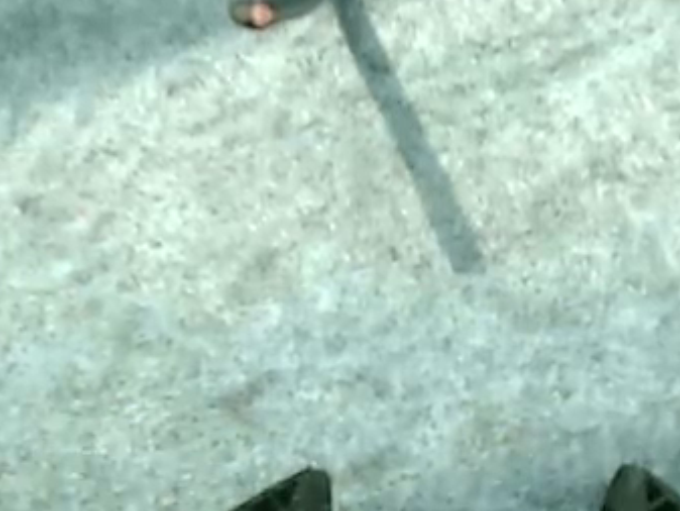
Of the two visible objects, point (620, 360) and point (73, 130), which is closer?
point (620, 360)

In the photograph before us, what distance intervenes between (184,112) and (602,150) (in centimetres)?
6.9

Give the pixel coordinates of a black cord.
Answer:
[257, 13]

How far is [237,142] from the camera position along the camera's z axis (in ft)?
0.505

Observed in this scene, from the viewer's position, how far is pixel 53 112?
0.161m

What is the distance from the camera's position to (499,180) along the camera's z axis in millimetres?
144

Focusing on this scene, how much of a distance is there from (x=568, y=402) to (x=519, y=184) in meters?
0.035

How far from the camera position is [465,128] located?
5.84 inches

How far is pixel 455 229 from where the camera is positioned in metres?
0.143

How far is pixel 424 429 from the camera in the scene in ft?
0.440

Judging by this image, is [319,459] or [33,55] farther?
[33,55]

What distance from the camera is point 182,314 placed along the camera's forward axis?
0.145m

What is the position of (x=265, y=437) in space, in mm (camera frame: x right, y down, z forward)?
(-11, 28, 138)

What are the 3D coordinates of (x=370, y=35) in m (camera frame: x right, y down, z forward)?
(0.005, -0.037, 0.156)

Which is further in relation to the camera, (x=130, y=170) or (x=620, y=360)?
(x=130, y=170)

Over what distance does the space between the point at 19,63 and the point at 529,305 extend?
9.7cm

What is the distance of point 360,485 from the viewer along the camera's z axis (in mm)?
133
